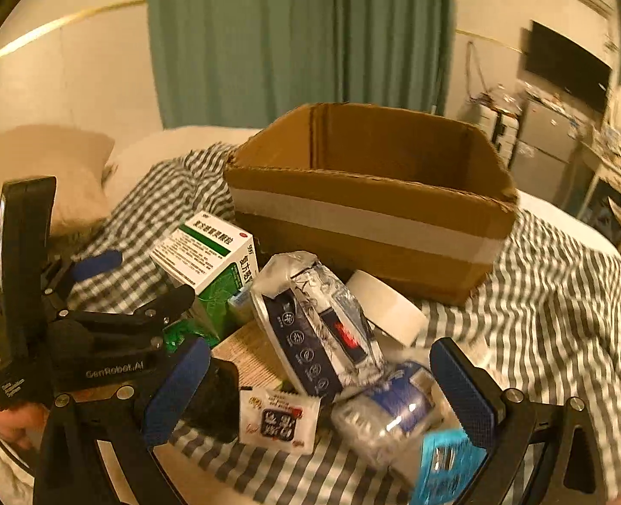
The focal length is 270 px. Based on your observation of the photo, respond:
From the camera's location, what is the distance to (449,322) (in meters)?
0.24

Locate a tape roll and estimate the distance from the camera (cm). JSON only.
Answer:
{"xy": [390, 307], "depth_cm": 21.5}

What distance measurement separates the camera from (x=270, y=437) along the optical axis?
18.2cm

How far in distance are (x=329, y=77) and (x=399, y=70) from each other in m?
0.55

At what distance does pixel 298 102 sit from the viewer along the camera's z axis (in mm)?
1498

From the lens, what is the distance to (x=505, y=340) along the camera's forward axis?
0.757ft

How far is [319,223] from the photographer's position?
25.2cm

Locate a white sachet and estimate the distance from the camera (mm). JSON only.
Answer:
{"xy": [279, 419], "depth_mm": 187}

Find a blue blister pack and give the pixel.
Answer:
(446, 466)

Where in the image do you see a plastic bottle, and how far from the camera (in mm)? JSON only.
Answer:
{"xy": [386, 415], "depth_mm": 162}

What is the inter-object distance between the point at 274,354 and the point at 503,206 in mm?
233

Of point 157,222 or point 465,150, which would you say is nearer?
point 465,150

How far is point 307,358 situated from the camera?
7.78 inches

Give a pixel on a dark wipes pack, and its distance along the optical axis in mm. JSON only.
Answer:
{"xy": [317, 324], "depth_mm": 203}

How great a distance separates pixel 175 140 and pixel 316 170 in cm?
75.1

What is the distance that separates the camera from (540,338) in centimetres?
22.1

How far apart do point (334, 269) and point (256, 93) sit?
1.26 m

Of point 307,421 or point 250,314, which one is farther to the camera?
point 250,314

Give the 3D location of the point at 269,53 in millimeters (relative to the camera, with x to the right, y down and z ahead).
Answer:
(-230, -1055, 1099)

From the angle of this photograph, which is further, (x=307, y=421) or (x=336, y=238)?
(x=336, y=238)

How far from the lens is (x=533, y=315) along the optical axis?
0.25 metres

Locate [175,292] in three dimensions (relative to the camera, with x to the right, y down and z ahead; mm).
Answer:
(-90, 26, 158)
